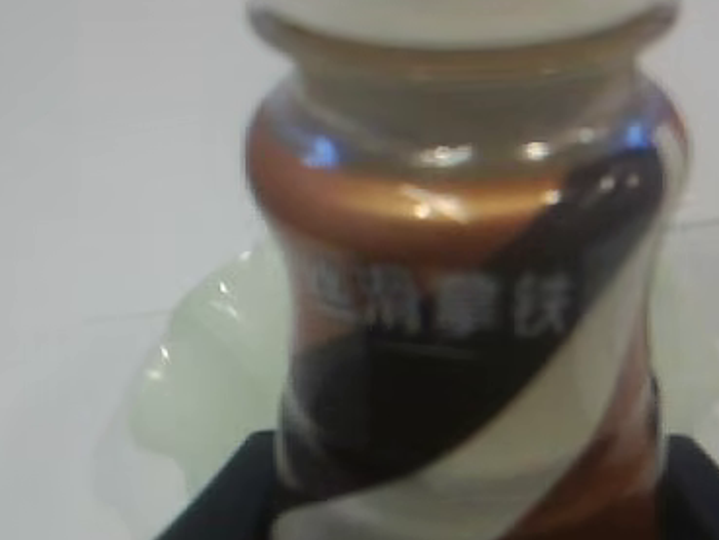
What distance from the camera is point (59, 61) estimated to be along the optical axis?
72.9 cm

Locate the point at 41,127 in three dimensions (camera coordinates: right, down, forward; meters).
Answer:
(-0.205, -0.093, 0.649)

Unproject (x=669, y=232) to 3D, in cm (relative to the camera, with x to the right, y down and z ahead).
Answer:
(16.8, -2.0, 50.7)

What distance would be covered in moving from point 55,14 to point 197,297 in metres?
0.485

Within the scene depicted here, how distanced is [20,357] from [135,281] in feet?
0.225

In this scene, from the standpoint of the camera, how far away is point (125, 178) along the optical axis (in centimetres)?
59.1

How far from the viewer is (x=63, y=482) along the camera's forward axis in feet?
1.321

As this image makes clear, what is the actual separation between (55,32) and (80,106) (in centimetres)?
13.4

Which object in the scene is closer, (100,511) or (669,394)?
(669,394)

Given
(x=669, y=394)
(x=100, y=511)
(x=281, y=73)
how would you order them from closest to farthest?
(x=669, y=394) → (x=100, y=511) → (x=281, y=73)

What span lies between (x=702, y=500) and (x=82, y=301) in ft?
1.433

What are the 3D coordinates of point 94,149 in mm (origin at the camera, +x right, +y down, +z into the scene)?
(-165, -76, 623)

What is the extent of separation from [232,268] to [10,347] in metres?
0.131

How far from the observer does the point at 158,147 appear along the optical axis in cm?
62.0

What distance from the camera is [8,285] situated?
1.686 ft

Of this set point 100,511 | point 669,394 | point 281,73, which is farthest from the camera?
point 281,73

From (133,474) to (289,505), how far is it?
321 mm

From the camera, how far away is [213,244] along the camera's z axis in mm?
529

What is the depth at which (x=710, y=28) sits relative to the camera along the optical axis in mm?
710

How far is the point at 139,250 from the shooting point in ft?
1.742

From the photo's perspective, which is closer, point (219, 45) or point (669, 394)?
point (669, 394)

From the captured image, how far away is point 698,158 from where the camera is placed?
0.564 m

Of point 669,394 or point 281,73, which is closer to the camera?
point 669,394
